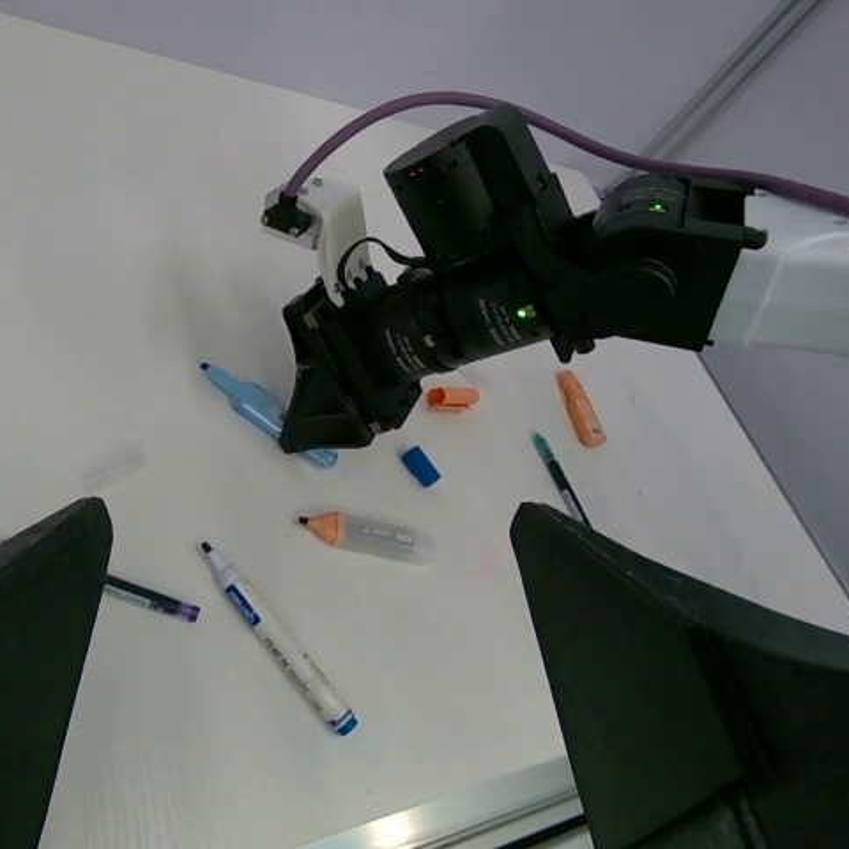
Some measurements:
[request] how far till the fingertips are even with the thin dark pen
In inches, please. Return JSON.
[reply] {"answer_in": 3.7}
[request] How far must you still advance to be level with the blue cap (inches)? Return JSON.
[reply] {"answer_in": 9.5}
[request] Relative to where the hand is now, is the thin dark pen left or right? Return JSON.
[reply] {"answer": "left"}
[request] Left or right of the gripper: the blue cap? Return JSON.
[reply] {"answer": "right"}
